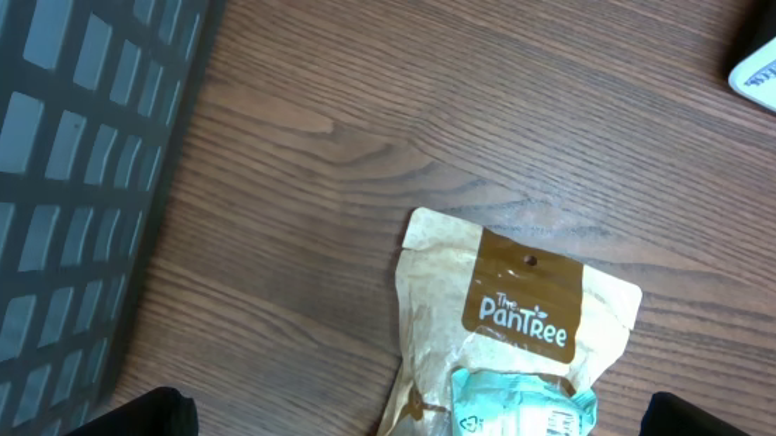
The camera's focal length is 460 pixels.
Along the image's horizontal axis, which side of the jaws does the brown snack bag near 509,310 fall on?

right

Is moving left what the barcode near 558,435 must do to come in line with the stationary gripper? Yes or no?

yes

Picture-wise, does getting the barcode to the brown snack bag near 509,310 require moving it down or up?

up

